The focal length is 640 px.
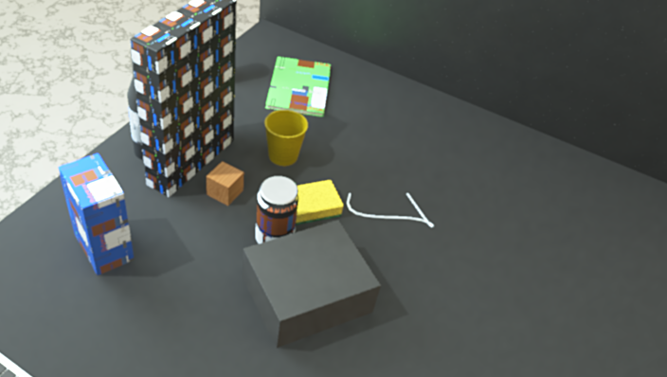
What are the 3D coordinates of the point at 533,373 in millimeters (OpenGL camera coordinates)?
(310, -287, -1006)

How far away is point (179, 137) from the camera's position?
110.1 centimetres

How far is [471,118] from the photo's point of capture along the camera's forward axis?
1.435m

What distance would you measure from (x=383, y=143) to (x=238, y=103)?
1.054ft

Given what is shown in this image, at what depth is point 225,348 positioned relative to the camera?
967 mm

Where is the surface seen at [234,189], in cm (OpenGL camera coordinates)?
(-18.0, -0.3, -115.9)

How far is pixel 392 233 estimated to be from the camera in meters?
1.170

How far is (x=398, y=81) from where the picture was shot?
149.8 cm

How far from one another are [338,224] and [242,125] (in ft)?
1.234

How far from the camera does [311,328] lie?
984 mm

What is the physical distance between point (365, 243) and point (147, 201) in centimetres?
39.9

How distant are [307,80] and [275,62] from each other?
108 mm

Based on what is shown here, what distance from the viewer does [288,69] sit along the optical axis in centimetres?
146.2

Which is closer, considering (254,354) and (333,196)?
(254,354)

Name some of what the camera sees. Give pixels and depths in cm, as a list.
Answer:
- sponge [317,202]: 115.8 cm
- book [298,86]: 142.2 cm
- cube [225,183]: 113.8 cm

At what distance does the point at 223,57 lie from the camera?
1108mm

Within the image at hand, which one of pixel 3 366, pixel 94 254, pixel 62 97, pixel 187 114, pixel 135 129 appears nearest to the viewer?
pixel 3 366

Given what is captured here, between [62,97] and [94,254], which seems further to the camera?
[62,97]
